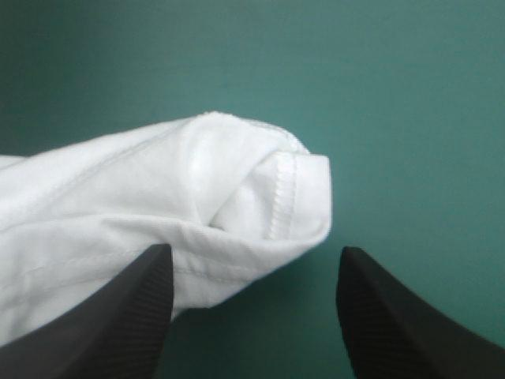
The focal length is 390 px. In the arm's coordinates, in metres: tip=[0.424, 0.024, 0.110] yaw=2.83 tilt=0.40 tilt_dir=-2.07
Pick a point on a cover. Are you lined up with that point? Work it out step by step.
Cover: at (245, 189)
Going straight down, the gripper lands at: (255, 271)
Offset right in the image ≈ -0.003 m
Offset up in the image ≈ 0.026 m
Image right, in the arm's axes = (cos(yaw), sin(yaw)) = (cos(2.83), sin(2.83)) = (-0.952, 0.307)
Image up, in the arm's axes = (-sin(yaw), cos(yaw)) = (-0.307, -0.952)
Move = offset right * image right + offset up * image up = -0.003 * (-0.952, 0.307) + 0.026 * (-0.307, -0.952) = (-0.005, -0.026) m
Target = tip + move = (0.424, 0.024) + (-0.005, -0.026) = (0.419, -0.002) m
Distance to move = sqrt((-0.005)^2 + (-0.026)^2) = 0.026 m
Lined up (within 0.02 m)? 0.026 >= 0.02, so no
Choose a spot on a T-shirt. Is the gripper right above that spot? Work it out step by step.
T-shirt: at (158, 189)
Going straight down, the gripper lands at: (255, 271)
Offset right in the image ≈ -0.032 m
Offset up in the image ≈ 0.025 m
Image right, in the arm's axes = (cos(yaw), sin(yaw)) = (cos(2.83), sin(2.83)) = (-0.952, 0.307)
Image up, in the arm's axes = (-sin(yaw), cos(yaw)) = (-0.307, -0.952)
Move = offset right * image right + offset up * image up = -0.032 * (-0.952, 0.307) + 0.025 * (-0.307, -0.952) = (0.023, -0.034) m
Target = tip + move = (0.424, 0.024) + (0.023, -0.034) = (0.447, -0.010) m
Distance to move = sqrt(0.023^2 + (-0.034)^2) = 0.041 m
Lined up (within 0.02 m)? 0.041 >= 0.02, so no
